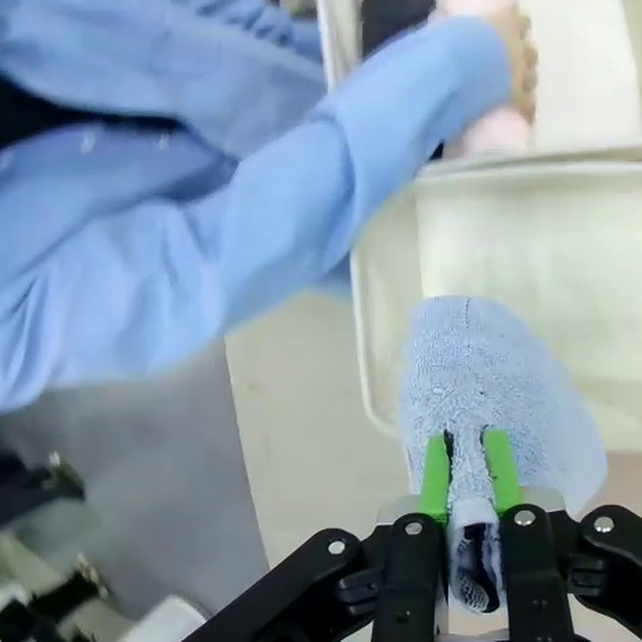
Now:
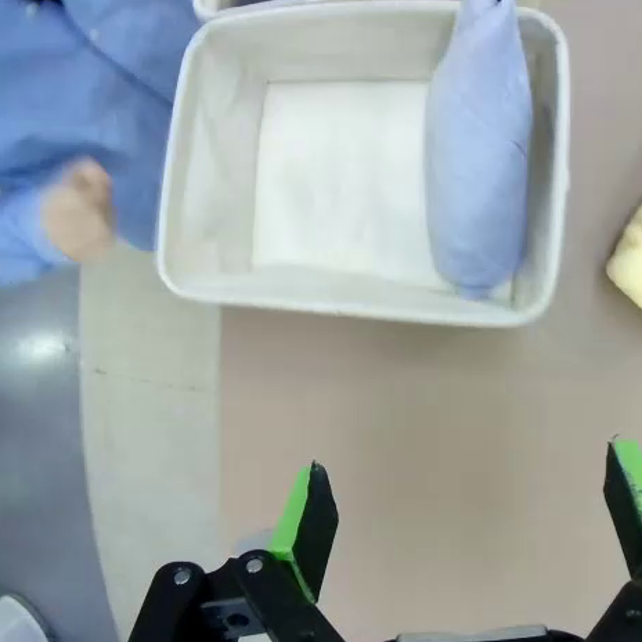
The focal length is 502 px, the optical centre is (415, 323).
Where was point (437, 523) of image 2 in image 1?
hidden
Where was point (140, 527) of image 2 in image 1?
[304, 523]
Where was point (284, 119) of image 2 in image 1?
[436, 235]
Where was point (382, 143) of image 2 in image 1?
[531, 252]
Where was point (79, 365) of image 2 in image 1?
[231, 382]
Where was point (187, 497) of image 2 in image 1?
[348, 493]
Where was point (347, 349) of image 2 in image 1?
hidden
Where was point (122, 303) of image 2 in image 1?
[266, 326]
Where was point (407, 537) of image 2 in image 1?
hidden
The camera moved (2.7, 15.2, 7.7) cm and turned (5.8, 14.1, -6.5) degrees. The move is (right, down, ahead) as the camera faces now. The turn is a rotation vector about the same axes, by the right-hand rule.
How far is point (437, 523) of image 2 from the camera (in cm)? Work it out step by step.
Match in image 1: hidden, so can't triangulate
Depth by eye ≈ 47.4 cm
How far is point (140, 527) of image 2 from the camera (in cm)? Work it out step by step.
Match in image 1: (304, 523)
Lens distortion: too large to triangulate
Depth by eye ≈ 150.4 cm
